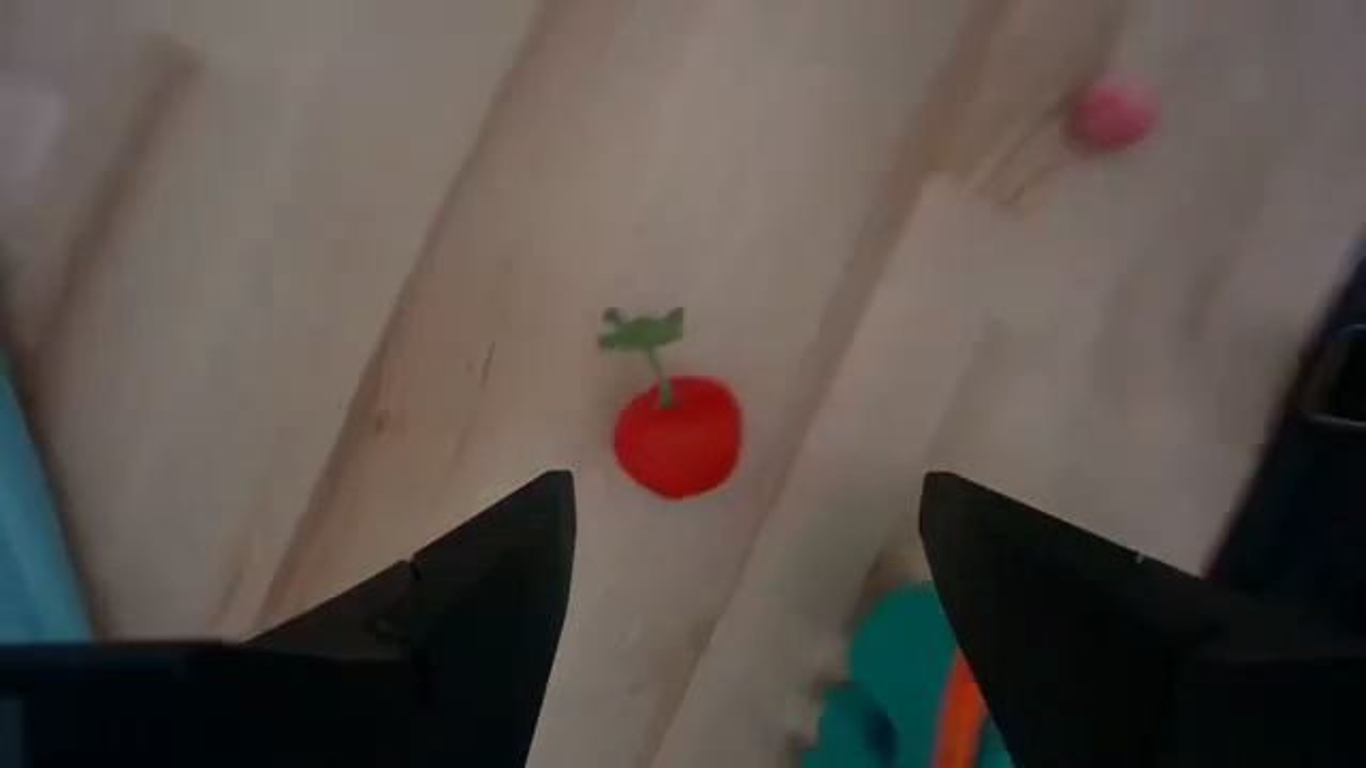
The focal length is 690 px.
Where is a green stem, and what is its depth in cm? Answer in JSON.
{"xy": [666, 387], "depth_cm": 20.6}
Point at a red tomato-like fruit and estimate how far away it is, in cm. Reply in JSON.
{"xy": [675, 440], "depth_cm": 20.0}
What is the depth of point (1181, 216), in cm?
26.9
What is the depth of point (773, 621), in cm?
24.7
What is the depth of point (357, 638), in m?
0.06
